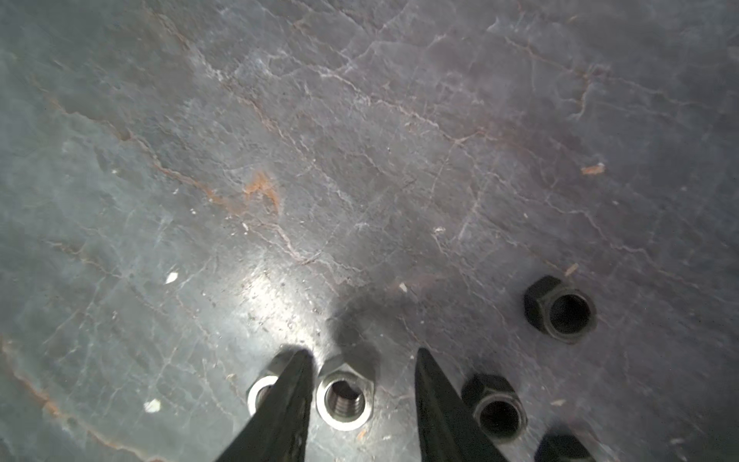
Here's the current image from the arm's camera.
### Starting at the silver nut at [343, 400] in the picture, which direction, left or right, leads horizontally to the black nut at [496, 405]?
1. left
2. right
2. right

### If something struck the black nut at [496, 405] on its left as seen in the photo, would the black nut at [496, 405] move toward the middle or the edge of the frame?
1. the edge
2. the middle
1. the edge

